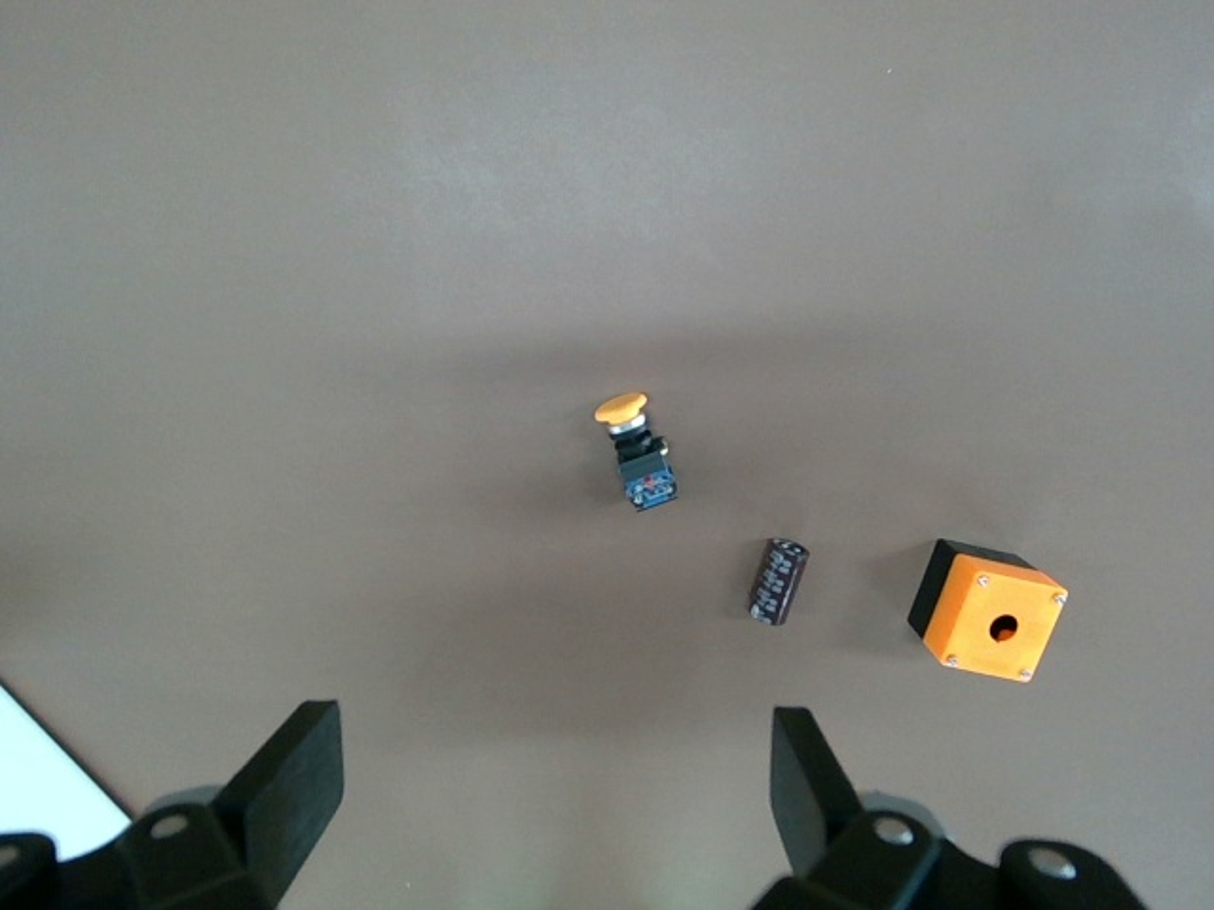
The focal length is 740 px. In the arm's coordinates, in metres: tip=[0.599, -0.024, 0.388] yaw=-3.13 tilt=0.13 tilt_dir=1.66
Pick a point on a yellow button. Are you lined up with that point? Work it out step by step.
Yellow button: pixel (621, 408)
Going straight down, the gripper lands at: (586, 412)
Error right in the image ≈ 0.025 m
Error up in the image ≈ 0.008 m
Image right, in the arm's axes = (cos(yaw), sin(yaw)) = (cos(-3.13), sin(-3.13)) = (-1.000, -0.012)
Image up, in the arm's axes = (-sin(yaw), cos(yaw)) = (0.012, -1.000)
Move = error right × image right + error up × image up = 0.025 × (-1.000, -0.012) + 0.008 × (0.012, -1.000) = (-0.025, -0.008) m
Target = tip + move = (0.599, -0.024) + (-0.025, -0.008) = (0.574, -0.032) m
Length of the move = √((-0.025)² + (-0.008)²) = 0.026 m
Lined up (within 0.02 m)? 0.026 ≥ 0.02, so no
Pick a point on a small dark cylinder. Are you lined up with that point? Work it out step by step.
Small dark cylinder: pixel (782, 567)
Going straight down, the gripper lands at: (586, 412)
Error right in the image ≈ 0.146 m
Error up in the image ≈ -0.117 m
Image right, in the arm's axes = (cos(yaw), sin(yaw)) = (cos(-3.13), sin(-3.13)) = (-1.000, -0.012)
Image up, in the arm's axes = (-sin(yaw), cos(yaw)) = (0.012, -1.000)
Move = error right × image right + error up × image up = 0.146 × (-1.000, -0.012) + (-0.117) × (0.012, -1.000) = (-0.147, 0.115) m
Target = tip + move = (0.599, -0.024) + (-0.147, 0.115) = (0.452, 0.091) m
Length of the move = √((-0.147)² + 0.115²) = 0.187 m
Lined up (within 0.02 m)? 0.187 ≥ 0.02, so no
